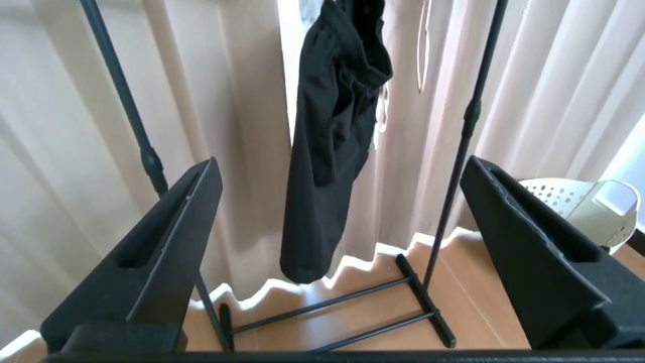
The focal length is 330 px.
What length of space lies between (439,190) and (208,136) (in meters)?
0.930

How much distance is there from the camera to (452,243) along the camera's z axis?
5.025ft

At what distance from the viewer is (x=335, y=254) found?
1.350m

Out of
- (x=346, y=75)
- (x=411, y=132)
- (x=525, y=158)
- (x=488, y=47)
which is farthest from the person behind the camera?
(x=525, y=158)

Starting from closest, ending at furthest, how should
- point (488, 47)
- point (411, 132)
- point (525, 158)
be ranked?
point (488, 47), point (411, 132), point (525, 158)

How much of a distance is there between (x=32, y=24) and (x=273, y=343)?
1125 millimetres

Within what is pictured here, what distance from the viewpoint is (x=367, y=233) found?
1.306 metres

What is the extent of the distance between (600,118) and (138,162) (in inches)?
65.25

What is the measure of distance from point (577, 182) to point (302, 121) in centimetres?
135.8

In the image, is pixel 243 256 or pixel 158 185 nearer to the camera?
pixel 158 185

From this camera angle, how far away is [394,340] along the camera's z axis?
1.192 metres

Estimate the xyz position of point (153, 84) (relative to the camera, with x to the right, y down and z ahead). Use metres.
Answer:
(-0.381, -0.224, 0.768)

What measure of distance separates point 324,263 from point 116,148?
59.9cm

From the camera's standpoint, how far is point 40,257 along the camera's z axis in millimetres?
999

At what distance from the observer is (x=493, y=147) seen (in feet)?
4.130

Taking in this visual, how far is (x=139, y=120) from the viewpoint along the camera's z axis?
0.586m

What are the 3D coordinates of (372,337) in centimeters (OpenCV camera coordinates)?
(19.8, 57.1, 120.3)

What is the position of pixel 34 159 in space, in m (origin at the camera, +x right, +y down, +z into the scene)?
(-0.684, -0.050, 0.799)

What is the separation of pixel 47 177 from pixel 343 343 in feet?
3.380

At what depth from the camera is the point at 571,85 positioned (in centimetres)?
114.6

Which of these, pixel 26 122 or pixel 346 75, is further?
pixel 26 122

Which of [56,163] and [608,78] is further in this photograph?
[608,78]

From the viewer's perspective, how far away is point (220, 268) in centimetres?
120.9
